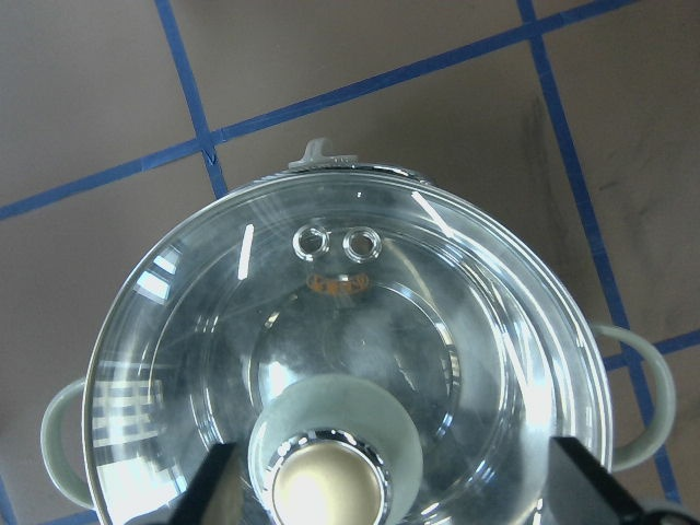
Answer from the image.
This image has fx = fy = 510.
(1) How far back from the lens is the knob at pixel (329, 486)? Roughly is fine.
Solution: 17 centimetres.
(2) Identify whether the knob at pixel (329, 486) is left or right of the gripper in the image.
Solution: Left.
